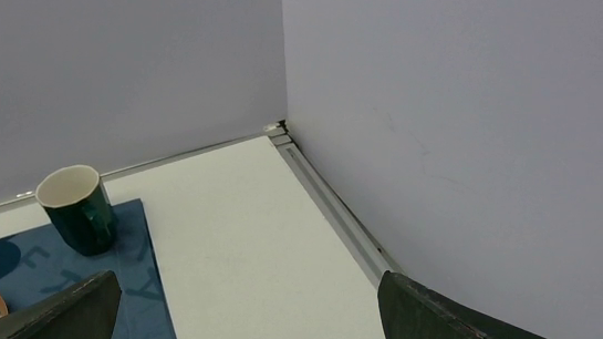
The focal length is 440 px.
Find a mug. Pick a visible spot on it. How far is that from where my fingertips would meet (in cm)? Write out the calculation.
Where the fingertips would meet: pixel (245, 280), depth: about 14.9 cm
Mug: pixel (78, 209), depth: about 54.3 cm
Ahead = object depth - fingertip depth = 54.3 - 14.9 = 39.4 cm
Right of the fingertips: about -20.9 cm
Down from the fingertips: about -3.2 cm
Straight-line distance = sqrt(ahead^2 + right^2 + down^2) = sqrt(39.4^2 + (-20.9)^2 + (-3.2)^2) = 44.7 cm
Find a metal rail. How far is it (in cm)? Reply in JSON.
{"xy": [338, 204], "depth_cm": 66.7}
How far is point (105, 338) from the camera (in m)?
0.137
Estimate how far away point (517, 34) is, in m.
0.319
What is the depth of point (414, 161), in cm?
49.2
